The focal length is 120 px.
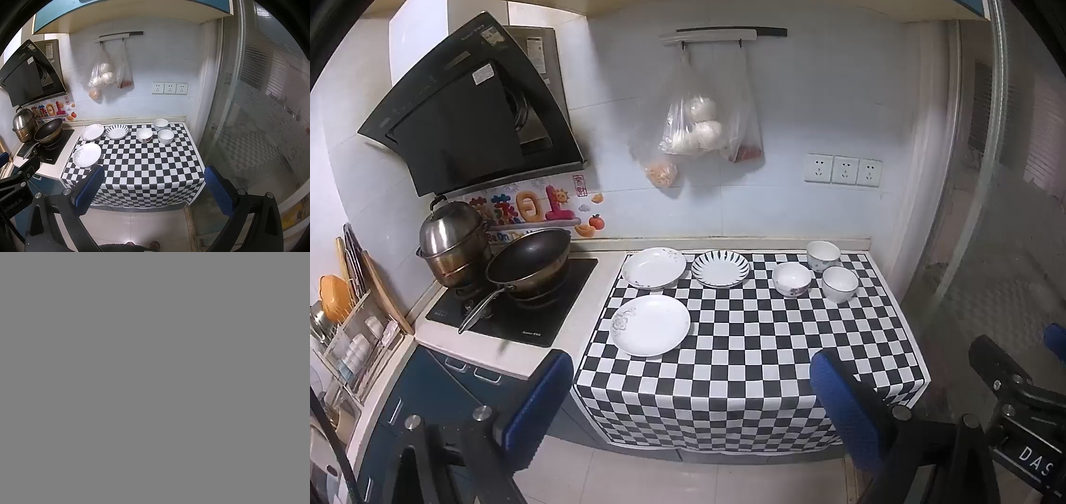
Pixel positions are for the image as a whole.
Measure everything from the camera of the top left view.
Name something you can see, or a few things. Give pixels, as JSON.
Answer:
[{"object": "glass partition", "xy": [261, 116]}]

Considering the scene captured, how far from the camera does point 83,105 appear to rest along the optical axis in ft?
2.86

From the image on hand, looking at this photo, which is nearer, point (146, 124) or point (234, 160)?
point (234, 160)

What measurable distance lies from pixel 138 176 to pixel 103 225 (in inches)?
37.27

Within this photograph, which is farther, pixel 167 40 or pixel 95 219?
pixel 95 219

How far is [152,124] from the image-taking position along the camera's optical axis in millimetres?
1010

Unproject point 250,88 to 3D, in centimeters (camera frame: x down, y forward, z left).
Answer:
(-21.4, 42.1, -47.5)

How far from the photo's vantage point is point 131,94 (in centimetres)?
86.5

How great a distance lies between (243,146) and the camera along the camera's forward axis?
0.50 m

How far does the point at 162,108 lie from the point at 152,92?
169mm

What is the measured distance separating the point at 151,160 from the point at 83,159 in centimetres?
44.9

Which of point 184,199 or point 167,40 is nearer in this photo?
point 167,40

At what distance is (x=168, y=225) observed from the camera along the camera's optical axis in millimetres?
994

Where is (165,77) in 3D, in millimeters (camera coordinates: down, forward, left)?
(-393, 795, -80)

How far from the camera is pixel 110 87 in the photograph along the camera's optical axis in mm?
804

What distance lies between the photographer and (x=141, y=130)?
92.5 cm

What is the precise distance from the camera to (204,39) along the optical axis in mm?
606

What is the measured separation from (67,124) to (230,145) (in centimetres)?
135.9
